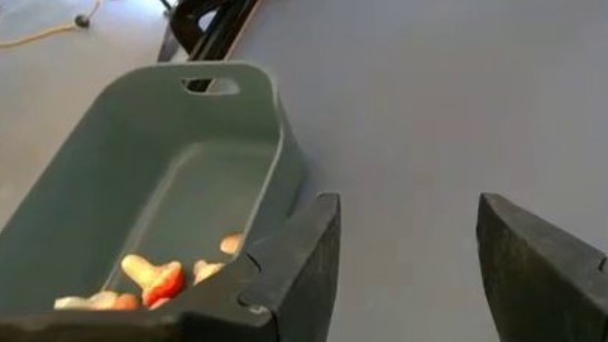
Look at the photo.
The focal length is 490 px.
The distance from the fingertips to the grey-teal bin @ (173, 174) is 298 millimetres.
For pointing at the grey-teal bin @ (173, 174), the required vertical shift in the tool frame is down.
